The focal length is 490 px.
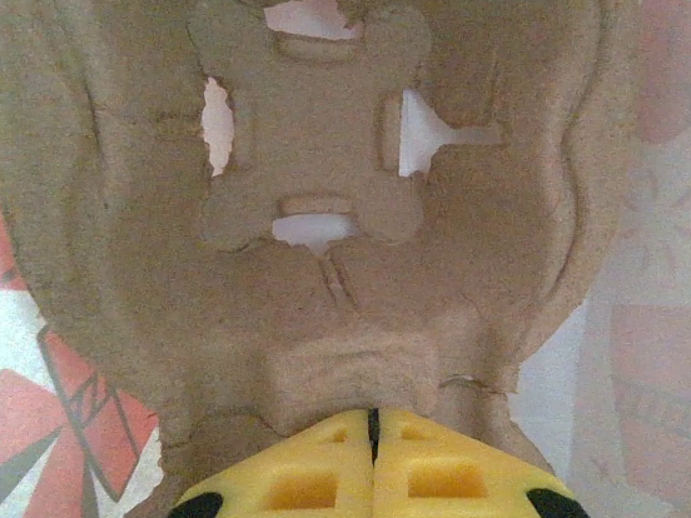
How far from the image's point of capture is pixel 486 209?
4.34 inches

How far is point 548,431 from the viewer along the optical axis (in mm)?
146

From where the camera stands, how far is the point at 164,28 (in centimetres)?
9.5

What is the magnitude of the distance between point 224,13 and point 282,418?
87 millimetres

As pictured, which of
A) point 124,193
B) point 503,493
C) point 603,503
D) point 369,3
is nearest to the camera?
point 503,493

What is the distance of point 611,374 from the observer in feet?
0.460

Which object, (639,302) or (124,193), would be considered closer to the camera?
(124,193)

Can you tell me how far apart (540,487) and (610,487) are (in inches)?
4.42

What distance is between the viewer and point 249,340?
0.093 metres

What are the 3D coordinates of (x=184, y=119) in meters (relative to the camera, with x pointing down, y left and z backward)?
(-0.029, 0.033, -0.101)

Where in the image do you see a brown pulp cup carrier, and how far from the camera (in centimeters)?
(314, 199), 12.4 centimeters

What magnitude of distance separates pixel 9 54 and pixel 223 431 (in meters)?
0.074

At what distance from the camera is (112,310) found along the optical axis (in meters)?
0.088

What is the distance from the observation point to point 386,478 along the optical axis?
0.066 meters

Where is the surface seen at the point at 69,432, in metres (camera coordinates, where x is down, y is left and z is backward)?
(0.048, 0.077, -0.139)

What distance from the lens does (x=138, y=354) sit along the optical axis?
0.091 meters

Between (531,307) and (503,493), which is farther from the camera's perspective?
(531,307)

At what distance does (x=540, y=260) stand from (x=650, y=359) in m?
0.068
